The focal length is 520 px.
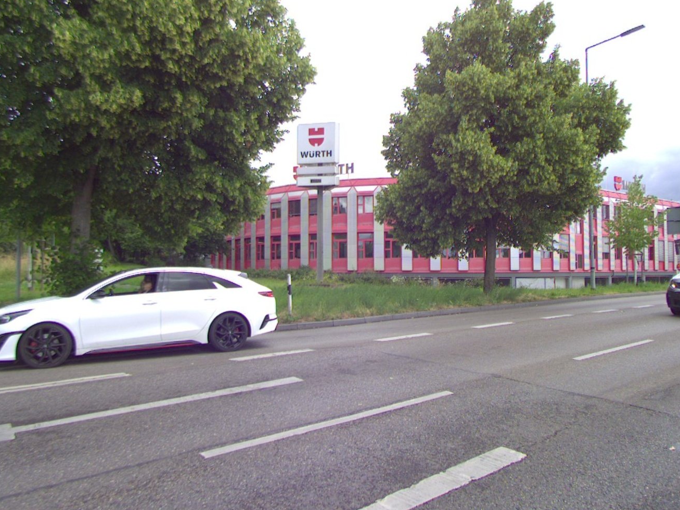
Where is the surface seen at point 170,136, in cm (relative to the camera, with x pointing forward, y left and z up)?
(999, 328, 222)

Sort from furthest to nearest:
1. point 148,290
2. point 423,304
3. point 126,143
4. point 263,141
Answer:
point 423,304
point 263,141
point 126,143
point 148,290

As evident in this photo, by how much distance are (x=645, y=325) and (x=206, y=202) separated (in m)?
10.4

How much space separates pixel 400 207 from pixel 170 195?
32.4 ft

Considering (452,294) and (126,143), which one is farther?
(452,294)

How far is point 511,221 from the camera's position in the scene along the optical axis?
2083cm

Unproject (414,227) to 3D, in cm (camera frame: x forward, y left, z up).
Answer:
(2069, -299, 106)

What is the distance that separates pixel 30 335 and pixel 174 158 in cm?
548

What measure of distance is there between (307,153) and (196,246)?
19.7 metres

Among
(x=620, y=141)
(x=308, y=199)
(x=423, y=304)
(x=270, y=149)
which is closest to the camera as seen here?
(x=270, y=149)

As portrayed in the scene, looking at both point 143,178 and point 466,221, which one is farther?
point 466,221

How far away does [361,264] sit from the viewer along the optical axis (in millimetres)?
40151

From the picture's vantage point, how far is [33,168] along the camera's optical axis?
1217 cm

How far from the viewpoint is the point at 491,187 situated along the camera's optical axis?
17488 millimetres

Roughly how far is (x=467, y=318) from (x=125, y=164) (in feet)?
28.9

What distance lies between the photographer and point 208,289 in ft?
28.1

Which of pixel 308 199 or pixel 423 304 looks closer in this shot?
pixel 423 304

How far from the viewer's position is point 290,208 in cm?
5099

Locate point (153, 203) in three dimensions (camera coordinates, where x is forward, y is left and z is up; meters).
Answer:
(13.49, 4.86, 1.29)

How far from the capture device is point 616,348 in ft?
28.0

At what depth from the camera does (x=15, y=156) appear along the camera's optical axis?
10.9 meters

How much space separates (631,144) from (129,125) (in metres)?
17.5

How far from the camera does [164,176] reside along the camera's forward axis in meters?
11.4
